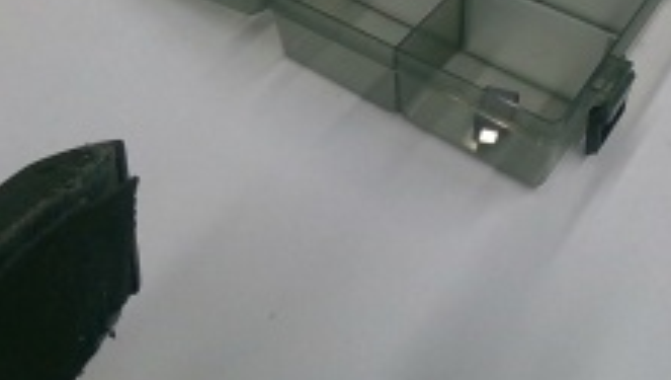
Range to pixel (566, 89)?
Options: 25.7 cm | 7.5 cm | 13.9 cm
25.7 cm

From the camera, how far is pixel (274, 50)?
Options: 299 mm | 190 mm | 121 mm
299 mm

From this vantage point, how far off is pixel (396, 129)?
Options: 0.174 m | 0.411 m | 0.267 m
0.267 m

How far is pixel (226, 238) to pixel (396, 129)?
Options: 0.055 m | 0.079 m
0.079 m

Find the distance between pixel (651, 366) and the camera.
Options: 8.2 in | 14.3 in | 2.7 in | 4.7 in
8.2 in

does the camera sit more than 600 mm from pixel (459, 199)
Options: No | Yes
No

